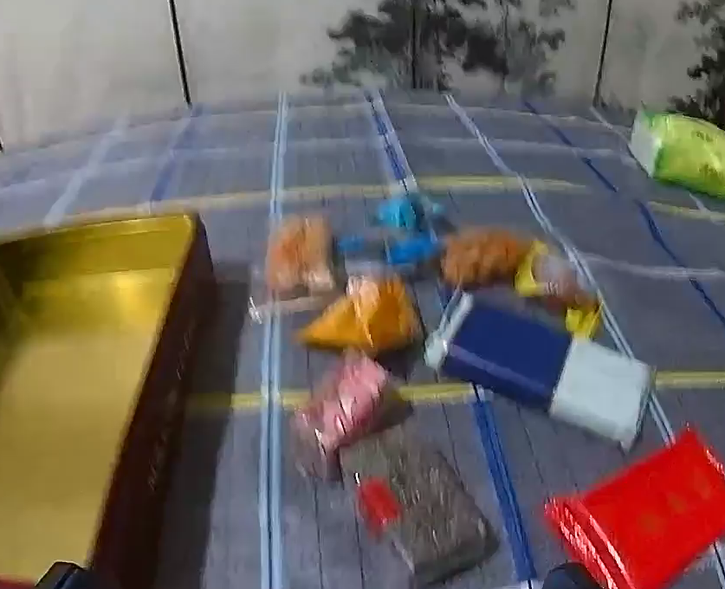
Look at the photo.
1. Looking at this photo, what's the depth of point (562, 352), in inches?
10.9in
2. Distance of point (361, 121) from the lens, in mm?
614mm
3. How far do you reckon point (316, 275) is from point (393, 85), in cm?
93.7cm
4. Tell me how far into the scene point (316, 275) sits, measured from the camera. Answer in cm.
33.3cm
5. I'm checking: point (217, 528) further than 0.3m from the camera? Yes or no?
No
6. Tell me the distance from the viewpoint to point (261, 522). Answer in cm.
21.3cm
